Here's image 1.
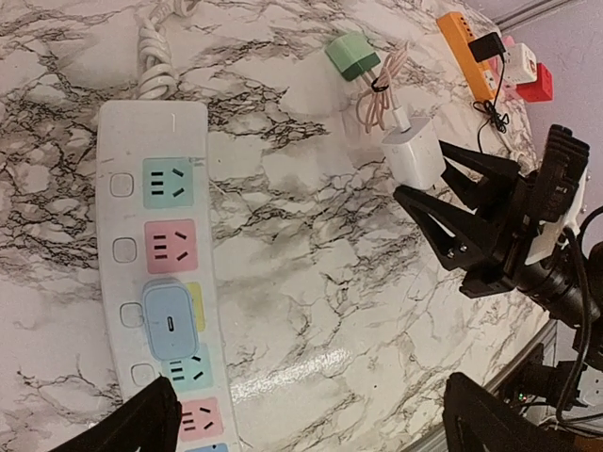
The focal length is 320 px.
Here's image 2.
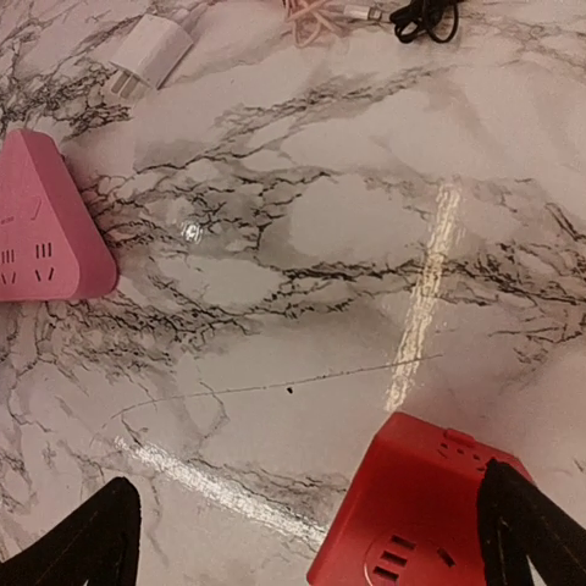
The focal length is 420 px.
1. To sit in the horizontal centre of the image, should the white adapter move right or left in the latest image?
right
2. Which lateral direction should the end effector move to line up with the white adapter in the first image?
right
